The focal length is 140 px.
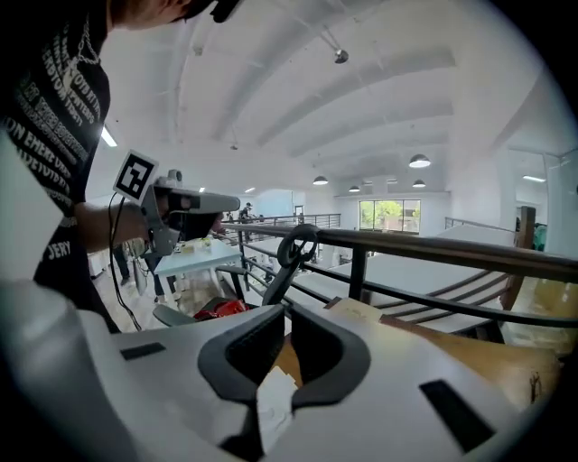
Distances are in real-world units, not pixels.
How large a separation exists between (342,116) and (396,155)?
267.7 centimetres

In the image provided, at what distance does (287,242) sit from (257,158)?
5.001 metres

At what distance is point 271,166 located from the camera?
4.806m

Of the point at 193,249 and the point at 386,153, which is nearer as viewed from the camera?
the point at 193,249

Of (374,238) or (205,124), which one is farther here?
(205,124)

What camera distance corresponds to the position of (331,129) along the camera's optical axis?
131.50 inches

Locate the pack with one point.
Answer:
(271, 401)

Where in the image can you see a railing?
(434,248)

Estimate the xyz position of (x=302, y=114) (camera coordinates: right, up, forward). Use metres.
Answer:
(0.342, 2.953, 2.687)

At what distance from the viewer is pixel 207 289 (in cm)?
191.6

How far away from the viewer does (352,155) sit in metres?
4.382

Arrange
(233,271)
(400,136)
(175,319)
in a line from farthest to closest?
(400,136), (233,271), (175,319)

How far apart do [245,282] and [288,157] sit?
16.241 feet

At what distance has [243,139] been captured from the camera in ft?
12.343

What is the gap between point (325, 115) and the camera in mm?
2770

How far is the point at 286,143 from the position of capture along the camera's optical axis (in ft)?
13.753

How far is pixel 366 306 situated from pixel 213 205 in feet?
1.783

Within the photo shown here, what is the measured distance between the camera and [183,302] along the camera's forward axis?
1.504 metres

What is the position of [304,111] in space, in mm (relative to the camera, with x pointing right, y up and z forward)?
(379, 2960, 2601)
